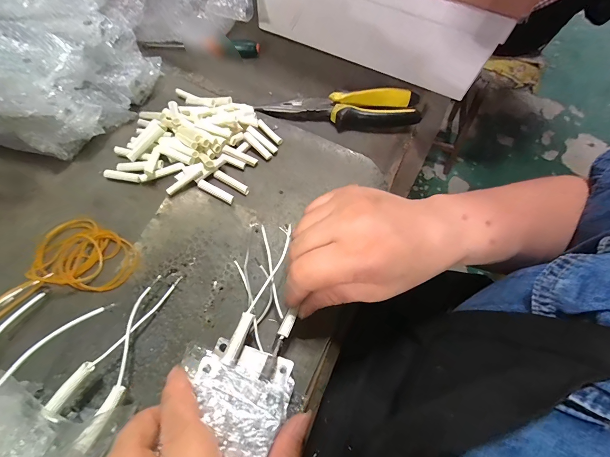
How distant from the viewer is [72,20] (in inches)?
10.92

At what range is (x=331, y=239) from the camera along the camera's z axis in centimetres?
17.7

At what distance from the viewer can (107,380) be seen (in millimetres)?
215

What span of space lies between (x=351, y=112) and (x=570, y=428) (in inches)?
11.70

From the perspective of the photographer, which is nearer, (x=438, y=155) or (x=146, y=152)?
(x=146, y=152)

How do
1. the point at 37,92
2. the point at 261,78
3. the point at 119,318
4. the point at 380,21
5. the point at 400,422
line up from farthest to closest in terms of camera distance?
the point at 261,78 → the point at 380,21 → the point at 37,92 → the point at 119,318 → the point at 400,422

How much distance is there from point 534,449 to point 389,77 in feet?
1.290

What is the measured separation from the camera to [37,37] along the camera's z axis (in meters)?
0.266

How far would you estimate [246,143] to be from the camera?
1.008 ft

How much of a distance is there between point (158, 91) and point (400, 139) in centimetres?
29.0

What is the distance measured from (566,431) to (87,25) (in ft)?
1.486

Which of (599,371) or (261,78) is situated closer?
(599,371)

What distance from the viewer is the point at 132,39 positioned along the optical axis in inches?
12.20

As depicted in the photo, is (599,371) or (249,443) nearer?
(599,371)

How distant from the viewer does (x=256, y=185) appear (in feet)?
0.975

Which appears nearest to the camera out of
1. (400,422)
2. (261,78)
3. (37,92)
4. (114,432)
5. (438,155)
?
(400,422)

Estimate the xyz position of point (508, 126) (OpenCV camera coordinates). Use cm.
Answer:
(104.4, -52.6, 150.2)

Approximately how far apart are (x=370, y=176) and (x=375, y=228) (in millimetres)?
146

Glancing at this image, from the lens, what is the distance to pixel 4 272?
241mm

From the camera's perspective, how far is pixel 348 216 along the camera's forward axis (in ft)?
0.588

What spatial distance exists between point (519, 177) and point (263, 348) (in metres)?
1.653

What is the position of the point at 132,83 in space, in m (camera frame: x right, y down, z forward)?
(-0.185, -0.155, 0.313)

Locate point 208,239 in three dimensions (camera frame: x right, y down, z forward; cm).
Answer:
(-8.6, 1.0, 26.1)
